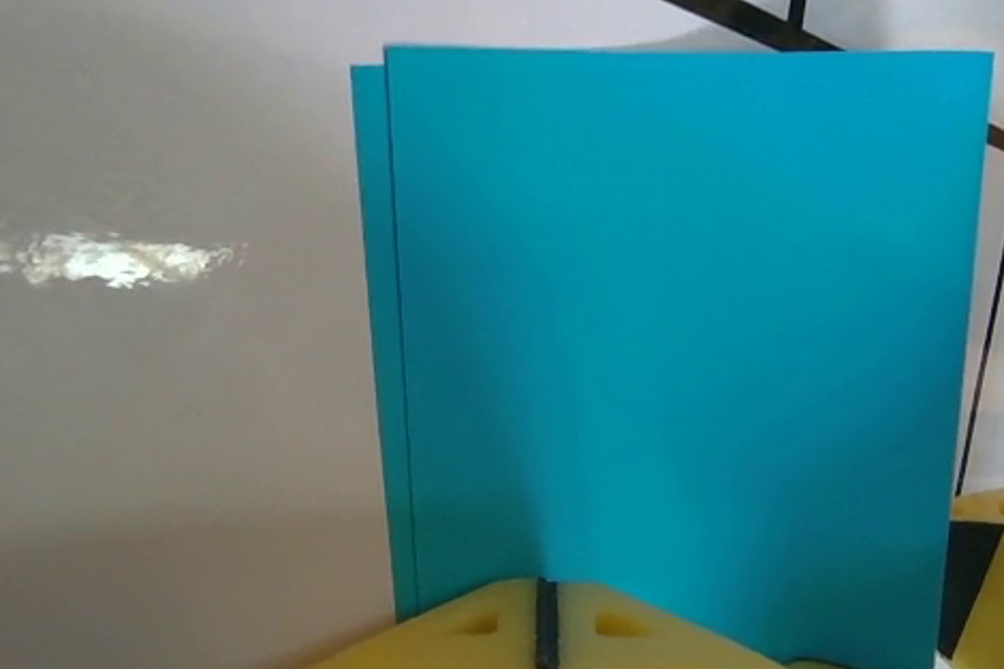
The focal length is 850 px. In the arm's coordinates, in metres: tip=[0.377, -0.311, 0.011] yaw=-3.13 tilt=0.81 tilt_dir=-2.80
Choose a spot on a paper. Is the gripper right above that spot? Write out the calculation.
Paper: at (688, 353)
Where the gripper would land: (527, 611)
Error right in the picture: about 0.022 m
Error up in the picture: about 0.028 m
Picture right, in the arm's axes = (cos(yaw), sin(yaw)) = (cos(-3.13), sin(-3.13)) = (-1.000, -0.012)
Picture up, in the arm's axes = (-sin(yaw), cos(yaw)) = (0.012, -1.000)
Move = error right * picture right + error up * picture up = 0.022 * (-1.000, -0.012) + 0.028 * (0.012, -1.000) = (-0.022, -0.028) m
Target = tip + move = (0.377, -0.311) + (-0.022, -0.028) = (0.355, -0.339) m
Length of the move = sqrt((-0.022)^2 + (-0.028)^2) = 0.036 m
Lined up (within 0.02 m)? 0.036 >= 0.02, so no
